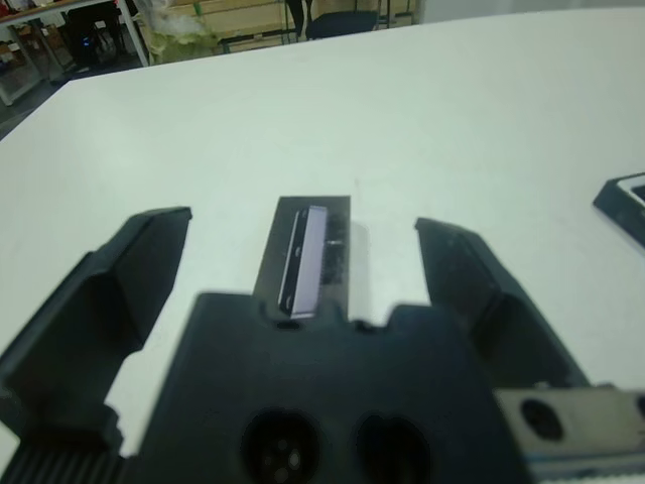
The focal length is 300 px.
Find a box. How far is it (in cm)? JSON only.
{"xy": [305, 232], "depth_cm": 20.3}
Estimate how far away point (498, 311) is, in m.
0.071
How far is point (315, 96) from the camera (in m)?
0.400
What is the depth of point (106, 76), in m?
0.582
